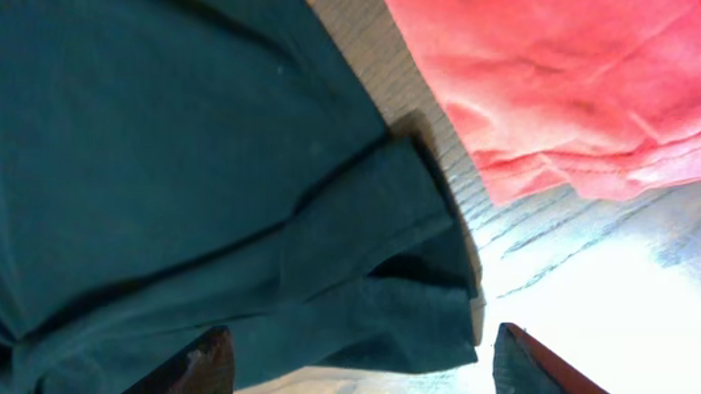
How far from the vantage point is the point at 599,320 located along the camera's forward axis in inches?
7.48

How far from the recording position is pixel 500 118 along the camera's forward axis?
6.66 inches

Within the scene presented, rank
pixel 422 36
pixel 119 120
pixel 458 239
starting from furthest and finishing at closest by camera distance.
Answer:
pixel 119 120, pixel 458 239, pixel 422 36

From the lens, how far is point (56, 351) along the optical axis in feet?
1.152

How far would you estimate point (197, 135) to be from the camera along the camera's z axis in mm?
242

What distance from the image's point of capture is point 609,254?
7.08 inches

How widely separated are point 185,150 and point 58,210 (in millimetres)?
135

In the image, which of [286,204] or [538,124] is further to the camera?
[286,204]

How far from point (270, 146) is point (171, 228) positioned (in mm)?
97

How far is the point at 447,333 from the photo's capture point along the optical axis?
21.9 cm

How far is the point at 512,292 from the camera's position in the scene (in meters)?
0.202

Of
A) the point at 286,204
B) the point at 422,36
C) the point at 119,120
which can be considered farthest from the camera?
the point at 119,120

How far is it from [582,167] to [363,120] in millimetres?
96

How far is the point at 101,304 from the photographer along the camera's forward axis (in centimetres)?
32.2

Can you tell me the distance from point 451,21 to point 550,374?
141 millimetres

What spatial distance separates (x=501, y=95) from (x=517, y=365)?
0.115 meters

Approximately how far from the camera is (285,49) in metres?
0.207

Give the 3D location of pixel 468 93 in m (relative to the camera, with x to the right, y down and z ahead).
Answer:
(0.048, -0.042, 0.172)

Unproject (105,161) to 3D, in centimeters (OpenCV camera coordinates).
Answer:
(-15.6, -2.2, 27.6)

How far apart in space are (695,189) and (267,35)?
0.194 meters

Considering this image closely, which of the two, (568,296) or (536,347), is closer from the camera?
(536,347)

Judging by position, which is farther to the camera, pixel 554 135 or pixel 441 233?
pixel 441 233

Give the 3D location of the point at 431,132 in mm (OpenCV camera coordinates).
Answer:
(37, -29, 193)
